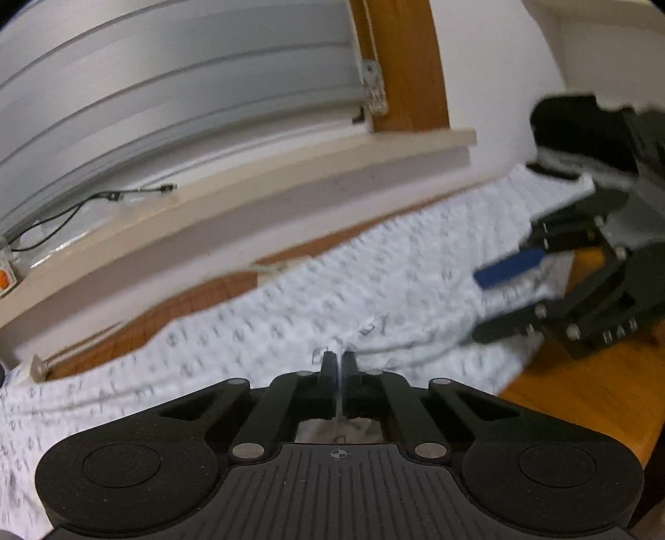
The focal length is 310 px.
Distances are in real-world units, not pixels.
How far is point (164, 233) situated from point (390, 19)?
1.399 feet

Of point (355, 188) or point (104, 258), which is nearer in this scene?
point (104, 258)

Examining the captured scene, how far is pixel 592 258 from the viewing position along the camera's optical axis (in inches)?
10.26

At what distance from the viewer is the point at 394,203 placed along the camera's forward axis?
462 mm

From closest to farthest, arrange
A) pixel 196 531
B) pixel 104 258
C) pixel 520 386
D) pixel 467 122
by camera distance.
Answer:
pixel 196 531 < pixel 520 386 < pixel 104 258 < pixel 467 122

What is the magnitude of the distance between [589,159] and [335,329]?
66.6cm

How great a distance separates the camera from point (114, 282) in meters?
0.308

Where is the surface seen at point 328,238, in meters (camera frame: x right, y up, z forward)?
(-0.017, 0.062, 0.414)

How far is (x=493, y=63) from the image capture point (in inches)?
17.44

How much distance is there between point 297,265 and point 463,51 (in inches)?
18.57

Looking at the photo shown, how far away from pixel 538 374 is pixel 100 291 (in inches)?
17.67

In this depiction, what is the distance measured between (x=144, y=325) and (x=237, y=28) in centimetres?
41.1

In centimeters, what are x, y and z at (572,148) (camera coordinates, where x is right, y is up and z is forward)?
(51.2, 30.2, 49.9)

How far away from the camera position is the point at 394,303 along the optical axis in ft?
0.838

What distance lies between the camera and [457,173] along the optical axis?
0.501m

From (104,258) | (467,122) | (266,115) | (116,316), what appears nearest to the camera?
(104,258)

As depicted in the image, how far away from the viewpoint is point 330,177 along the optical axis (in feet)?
1.313

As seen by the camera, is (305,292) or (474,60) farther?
(474,60)

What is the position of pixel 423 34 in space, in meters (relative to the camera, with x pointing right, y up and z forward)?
(0.124, 0.378, 0.345)

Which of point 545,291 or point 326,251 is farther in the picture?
point 326,251

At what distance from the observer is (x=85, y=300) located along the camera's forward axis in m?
0.292

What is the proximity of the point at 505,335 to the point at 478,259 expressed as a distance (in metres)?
0.139

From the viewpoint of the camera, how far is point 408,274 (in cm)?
28.8
